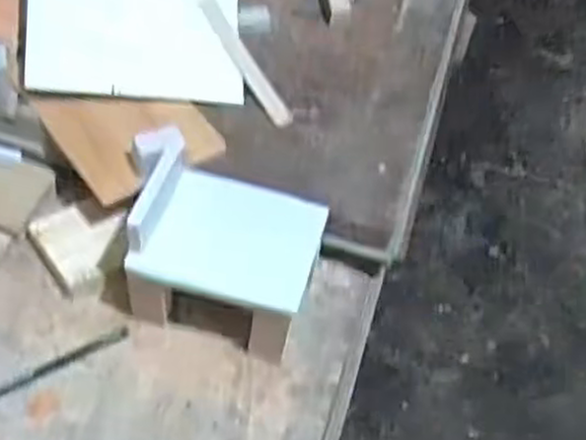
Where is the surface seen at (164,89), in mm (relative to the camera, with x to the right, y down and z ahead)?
(-100, -101, 612)

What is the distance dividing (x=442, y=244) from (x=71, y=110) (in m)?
1.162

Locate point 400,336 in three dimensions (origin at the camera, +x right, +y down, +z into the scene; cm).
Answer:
(20.3, 22.1, 148.8)

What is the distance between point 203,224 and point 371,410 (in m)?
0.943

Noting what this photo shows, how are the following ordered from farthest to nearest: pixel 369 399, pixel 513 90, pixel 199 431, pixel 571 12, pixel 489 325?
pixel 571 12
pixel 513 90
pixel 489 325
pixel 369 399
pixel 199 431

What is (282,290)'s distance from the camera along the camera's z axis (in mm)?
516

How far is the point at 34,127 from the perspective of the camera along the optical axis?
59.1 centimetres

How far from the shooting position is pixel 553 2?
7.165 ft

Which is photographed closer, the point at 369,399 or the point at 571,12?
the point at 369,399

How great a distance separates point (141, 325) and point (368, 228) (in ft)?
0.576

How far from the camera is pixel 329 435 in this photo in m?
0.544

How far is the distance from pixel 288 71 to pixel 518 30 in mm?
1642

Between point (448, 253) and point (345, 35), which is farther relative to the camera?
point (448, 253)

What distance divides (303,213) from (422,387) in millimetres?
946

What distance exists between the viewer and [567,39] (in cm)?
210.5

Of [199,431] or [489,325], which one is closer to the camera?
[199,431]

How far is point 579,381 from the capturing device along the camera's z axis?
58.83 inches

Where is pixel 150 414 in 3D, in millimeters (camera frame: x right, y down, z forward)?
(-95, 130, 516)

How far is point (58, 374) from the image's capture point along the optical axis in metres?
0.528

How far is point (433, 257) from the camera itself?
160.2 cm

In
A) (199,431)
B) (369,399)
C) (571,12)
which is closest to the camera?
(199,431)

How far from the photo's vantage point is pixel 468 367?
1.451 m
